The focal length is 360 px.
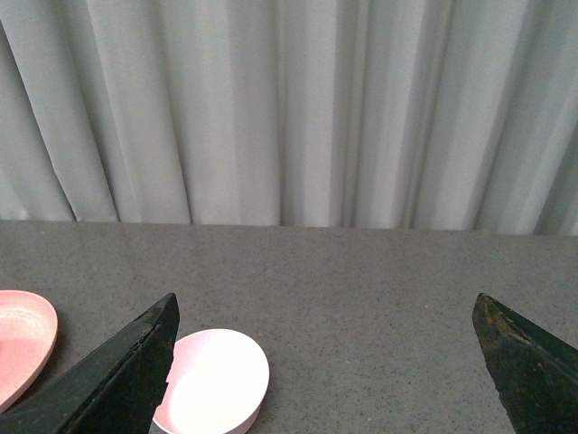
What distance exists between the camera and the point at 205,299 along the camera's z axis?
1.689 feet

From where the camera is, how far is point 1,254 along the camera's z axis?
0.614 meters

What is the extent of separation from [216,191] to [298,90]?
230 mm

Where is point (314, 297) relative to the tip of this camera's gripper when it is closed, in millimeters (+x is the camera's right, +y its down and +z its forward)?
(28, 87, 416)

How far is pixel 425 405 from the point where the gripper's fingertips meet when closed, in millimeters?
351

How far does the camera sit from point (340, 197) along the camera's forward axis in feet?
2.225

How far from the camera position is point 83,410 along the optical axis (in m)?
0.062

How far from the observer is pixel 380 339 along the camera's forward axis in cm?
45.1

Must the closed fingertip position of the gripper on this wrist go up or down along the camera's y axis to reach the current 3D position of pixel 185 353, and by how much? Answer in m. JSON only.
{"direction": "down", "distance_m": 0.126}

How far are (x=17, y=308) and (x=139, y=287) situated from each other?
0.509ft

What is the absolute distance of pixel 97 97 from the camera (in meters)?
0.582

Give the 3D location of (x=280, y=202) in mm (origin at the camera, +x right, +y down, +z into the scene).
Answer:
(-18, -35, 696)

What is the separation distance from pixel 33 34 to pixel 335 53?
433 mm

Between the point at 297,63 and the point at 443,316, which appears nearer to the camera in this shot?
the point at 443,316

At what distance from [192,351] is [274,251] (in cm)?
24.0

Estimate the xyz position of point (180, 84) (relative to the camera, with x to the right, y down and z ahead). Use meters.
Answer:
(-0.174, -0.217, 0.569)

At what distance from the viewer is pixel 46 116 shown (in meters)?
0.563

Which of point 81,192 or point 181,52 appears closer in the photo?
point 181,52

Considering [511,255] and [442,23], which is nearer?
[442,23]

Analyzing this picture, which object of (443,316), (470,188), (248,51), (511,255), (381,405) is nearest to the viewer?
(381,405)

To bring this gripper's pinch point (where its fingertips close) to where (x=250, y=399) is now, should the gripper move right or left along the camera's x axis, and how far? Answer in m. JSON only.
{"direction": "left", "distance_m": 0.049}

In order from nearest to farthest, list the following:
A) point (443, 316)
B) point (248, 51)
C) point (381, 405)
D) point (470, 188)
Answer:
point (381, 405)
point (443, 316)
point (248, 51)
point (470, 188)

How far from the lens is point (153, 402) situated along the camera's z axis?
8.6 cm

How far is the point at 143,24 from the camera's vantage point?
1.663 ft

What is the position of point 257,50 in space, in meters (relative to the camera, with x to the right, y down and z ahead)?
(-0.047, -0.255, 0.533)

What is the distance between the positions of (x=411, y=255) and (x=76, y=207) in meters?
0.619

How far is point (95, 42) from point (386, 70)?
447 millimetres
